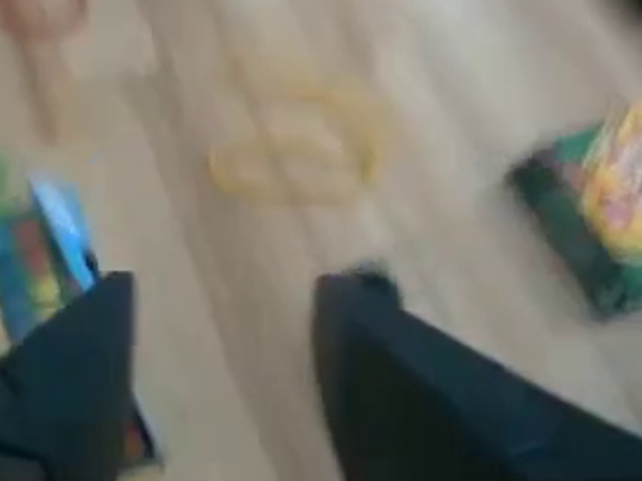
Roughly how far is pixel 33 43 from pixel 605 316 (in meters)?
0.265

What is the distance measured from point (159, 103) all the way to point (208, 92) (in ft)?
0.075

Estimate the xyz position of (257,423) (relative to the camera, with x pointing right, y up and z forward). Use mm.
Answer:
(-24, -65, 278)

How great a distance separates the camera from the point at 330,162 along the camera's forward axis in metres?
0.330

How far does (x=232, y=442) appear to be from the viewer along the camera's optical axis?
27.3 centimetres

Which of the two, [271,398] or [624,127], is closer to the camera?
[271,398]

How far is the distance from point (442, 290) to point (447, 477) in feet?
0.826

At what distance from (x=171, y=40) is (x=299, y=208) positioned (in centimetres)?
9.7

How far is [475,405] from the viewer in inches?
2.90

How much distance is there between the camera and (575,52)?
397 millimetres

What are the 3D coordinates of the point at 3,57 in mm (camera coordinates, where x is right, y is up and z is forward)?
(-136, 78, 301)

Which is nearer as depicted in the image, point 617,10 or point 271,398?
point 271,398

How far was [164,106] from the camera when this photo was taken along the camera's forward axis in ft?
1.037

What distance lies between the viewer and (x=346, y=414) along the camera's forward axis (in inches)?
3.81

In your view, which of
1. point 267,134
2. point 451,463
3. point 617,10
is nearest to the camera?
point 451,463

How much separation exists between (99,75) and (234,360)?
134mm

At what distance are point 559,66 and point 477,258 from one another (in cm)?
11.9

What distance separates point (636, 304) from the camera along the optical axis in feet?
1.060

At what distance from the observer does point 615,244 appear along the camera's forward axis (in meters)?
0.320

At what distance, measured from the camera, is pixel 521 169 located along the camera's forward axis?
345 mm

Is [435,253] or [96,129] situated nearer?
[96,129]

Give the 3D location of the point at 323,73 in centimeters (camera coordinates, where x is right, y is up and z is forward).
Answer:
(0.0, 7.6, 34.7)

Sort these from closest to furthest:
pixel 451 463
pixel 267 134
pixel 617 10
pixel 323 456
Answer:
1. pixel 451 463
2. pixel 323 456
3. pixel 267 134
4. pixel 617 10
